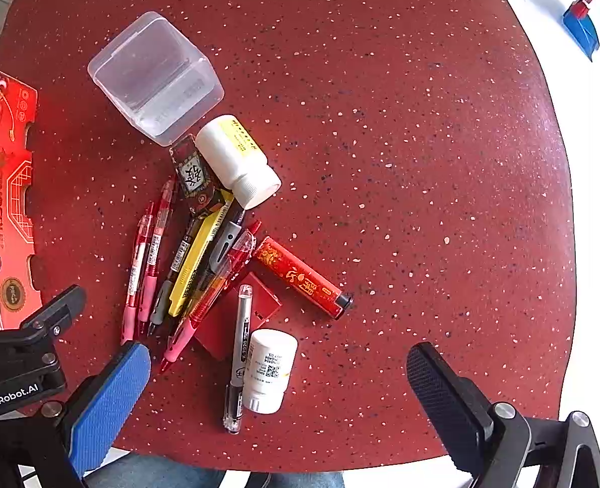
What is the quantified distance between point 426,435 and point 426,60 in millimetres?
363

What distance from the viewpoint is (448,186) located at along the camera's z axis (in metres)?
0.244

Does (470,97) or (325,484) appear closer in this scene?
(470,97)

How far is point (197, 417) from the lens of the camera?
0.260 m

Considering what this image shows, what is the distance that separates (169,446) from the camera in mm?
265

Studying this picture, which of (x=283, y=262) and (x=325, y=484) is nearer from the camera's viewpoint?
(x=283, y=262)

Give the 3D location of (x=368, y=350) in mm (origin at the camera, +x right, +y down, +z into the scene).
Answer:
(60, 91, 252)

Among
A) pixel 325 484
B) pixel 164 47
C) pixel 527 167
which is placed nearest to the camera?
pixel 164 47

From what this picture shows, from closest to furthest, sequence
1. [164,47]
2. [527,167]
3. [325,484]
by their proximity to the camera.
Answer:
[164,47]
[527,167]
[325,484]

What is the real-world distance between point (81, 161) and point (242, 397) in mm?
285

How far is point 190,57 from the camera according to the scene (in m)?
0.193

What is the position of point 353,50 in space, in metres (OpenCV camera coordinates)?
(0.051, -0.176, 0.243)

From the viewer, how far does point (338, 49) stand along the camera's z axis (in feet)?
0.799

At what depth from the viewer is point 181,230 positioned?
0.837ft

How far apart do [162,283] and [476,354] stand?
0.297 m

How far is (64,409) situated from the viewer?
5.8cm

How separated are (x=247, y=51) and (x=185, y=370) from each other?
0.303 metres

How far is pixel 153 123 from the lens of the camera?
0.693ft

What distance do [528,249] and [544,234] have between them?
27mm

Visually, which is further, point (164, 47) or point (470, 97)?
point (470, 97)

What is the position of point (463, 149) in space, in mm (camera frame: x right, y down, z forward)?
(147, -84, 242)

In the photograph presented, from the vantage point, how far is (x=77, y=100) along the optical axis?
25.6cm

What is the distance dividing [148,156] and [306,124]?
14.6 centimetres
